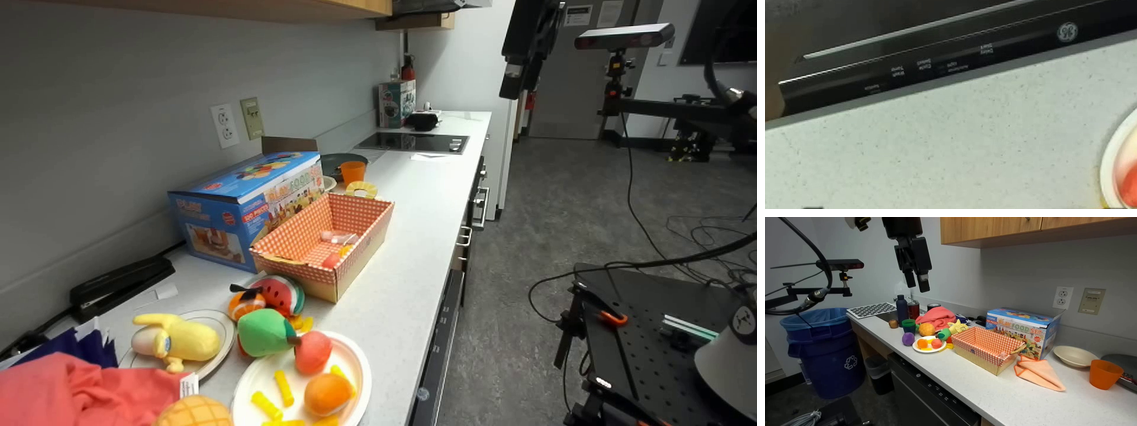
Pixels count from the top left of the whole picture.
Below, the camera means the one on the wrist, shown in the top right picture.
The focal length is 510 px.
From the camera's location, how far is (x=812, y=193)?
537mm

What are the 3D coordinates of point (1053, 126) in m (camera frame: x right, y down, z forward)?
(0.102, 0.025, 0.549)

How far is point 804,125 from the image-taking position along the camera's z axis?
50.8cm

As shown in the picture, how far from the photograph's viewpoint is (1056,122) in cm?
54.7

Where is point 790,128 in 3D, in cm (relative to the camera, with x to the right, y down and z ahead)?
(-16.6, 2.4, 50.7)

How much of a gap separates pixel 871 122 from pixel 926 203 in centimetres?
11.5

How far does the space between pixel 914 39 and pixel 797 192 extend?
0.22 m

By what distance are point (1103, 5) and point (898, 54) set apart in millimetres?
215

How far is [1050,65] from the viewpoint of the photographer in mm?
522

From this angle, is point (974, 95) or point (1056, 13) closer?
point (974, 95)

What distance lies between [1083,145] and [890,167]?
0.20 m

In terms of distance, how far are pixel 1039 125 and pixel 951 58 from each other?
11.9cm

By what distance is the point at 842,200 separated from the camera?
545 mm

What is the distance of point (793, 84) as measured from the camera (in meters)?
0.56

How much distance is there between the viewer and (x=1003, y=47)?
0.58 meters

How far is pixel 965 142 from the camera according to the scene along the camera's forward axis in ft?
1.77

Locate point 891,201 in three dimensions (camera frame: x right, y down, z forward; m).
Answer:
(-0.065, 0.108, 0.555)

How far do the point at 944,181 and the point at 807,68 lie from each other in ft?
0.69

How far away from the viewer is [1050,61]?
52.1cm
